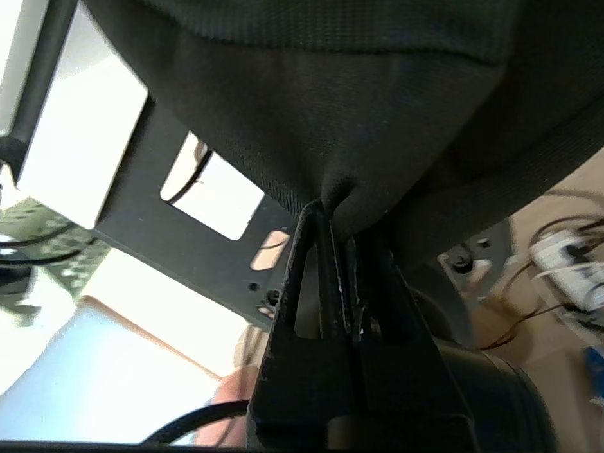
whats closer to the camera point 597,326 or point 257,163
Point 257,163
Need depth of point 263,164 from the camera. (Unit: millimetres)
141 mm
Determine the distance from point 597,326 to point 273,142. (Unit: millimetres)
987 mm
